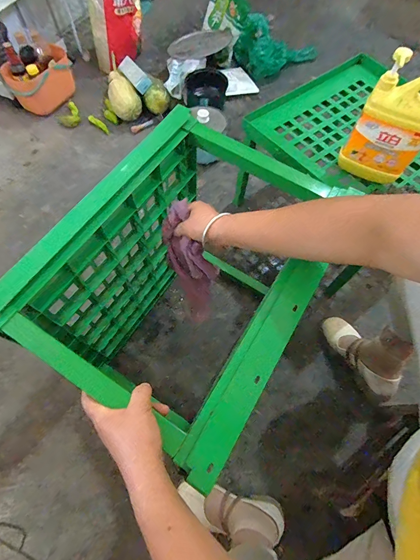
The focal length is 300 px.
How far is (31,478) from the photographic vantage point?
2.399 ft

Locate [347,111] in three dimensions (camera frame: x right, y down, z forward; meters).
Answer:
(0.384, -0.474, 0.861)

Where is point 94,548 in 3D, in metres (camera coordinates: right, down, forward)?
(-0.272, 0.628, 0.687)

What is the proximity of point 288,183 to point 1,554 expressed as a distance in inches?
40.04

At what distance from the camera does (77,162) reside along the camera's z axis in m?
1.181

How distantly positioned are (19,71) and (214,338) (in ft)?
4.303

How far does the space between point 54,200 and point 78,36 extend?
0.886 meters

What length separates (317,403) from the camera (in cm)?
82.9

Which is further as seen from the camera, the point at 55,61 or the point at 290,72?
the point at 290,72

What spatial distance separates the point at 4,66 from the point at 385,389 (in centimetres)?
167.7

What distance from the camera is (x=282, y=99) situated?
86.4 centimetres

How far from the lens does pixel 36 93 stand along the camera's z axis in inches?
47.35

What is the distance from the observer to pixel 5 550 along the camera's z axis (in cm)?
66.6

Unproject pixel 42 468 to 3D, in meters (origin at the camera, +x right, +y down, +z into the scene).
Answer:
(-0.424, 0.476, 0.738)

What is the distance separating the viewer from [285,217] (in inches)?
15.67

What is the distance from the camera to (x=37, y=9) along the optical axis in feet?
4.275

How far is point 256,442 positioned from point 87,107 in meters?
1.488

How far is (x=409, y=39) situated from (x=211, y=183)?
1794 mm

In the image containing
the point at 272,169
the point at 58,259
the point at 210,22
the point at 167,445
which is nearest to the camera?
the point at 167,445

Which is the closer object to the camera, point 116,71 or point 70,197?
point 70,197

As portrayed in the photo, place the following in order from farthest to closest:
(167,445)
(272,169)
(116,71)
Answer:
(116,71) → (272,169) → (167,445)

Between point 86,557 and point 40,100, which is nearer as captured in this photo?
point 86,557

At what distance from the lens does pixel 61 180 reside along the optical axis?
1.148 m
